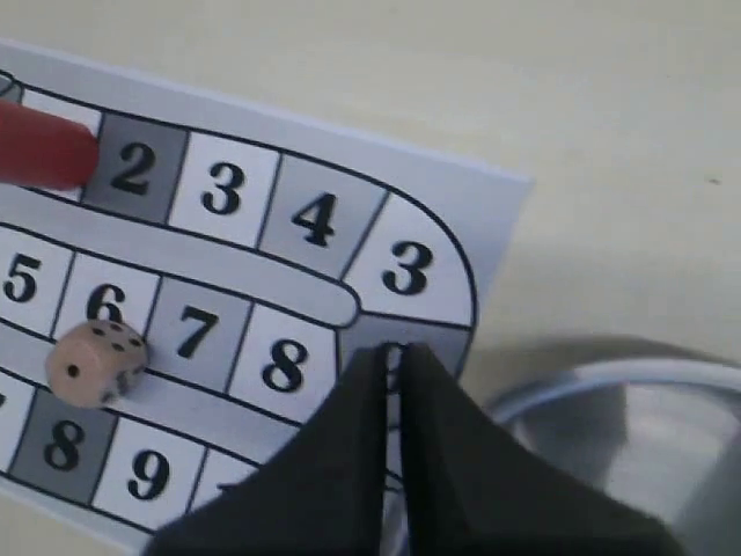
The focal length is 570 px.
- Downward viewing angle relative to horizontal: 77°
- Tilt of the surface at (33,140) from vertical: 1°
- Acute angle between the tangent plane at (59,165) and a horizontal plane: 88°
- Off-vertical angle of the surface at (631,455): 88°
